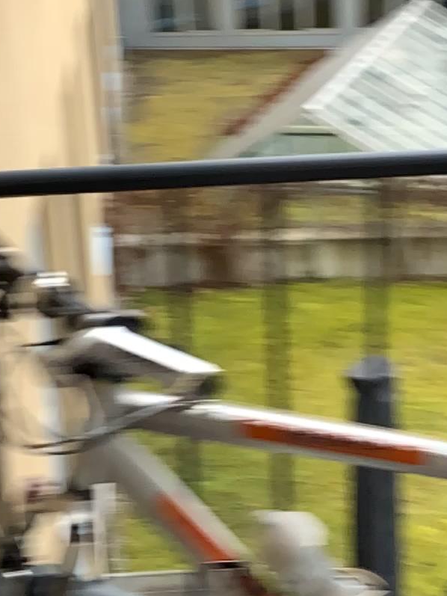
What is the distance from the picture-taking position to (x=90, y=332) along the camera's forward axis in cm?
105

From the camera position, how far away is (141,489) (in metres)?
1.31

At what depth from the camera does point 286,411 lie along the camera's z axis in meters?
1.29

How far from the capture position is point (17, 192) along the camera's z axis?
4.65ft

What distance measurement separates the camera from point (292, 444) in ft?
4.26

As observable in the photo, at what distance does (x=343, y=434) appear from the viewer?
4.30ft

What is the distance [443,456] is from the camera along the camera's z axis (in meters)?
1.39
